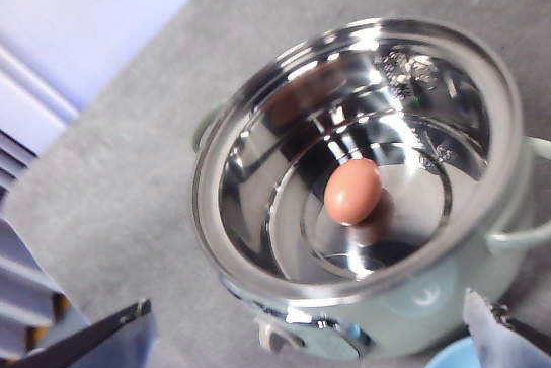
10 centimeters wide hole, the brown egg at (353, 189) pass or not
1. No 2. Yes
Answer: 2.
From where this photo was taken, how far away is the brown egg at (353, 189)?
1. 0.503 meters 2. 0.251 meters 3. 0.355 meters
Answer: 3.
